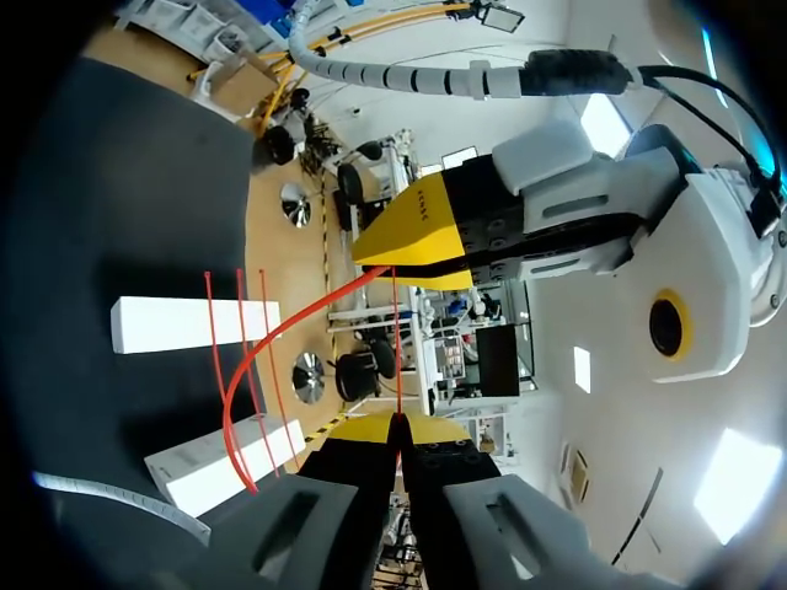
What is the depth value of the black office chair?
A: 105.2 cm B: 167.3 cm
B
